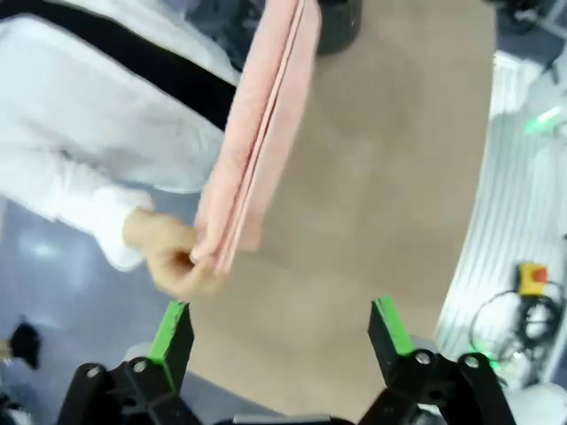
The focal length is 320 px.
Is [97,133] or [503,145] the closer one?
[97,133]

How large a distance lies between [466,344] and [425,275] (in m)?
0.292

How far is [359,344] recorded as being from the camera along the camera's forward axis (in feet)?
2.151

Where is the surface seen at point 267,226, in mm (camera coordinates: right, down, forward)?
(-35, 19, 727)

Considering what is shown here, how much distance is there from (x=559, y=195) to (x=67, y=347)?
116.15 inches

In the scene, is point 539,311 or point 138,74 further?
point 539,311

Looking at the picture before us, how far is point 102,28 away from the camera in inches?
15.33

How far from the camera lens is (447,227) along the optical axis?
63.1 centimetres

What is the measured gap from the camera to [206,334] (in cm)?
74.1

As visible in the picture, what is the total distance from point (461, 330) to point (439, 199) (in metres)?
0.373

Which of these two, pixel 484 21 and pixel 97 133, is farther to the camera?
pixel 484 21

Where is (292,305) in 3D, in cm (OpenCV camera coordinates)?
(2.3, 19.7, 69.8)

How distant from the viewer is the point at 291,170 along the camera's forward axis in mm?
724

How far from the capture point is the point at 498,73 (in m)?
0.734

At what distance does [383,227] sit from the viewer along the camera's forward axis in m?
0.666

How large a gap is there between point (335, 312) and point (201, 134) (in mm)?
492

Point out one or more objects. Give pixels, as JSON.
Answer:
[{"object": "towel", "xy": [257, 150]}]

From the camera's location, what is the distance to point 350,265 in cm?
67.6
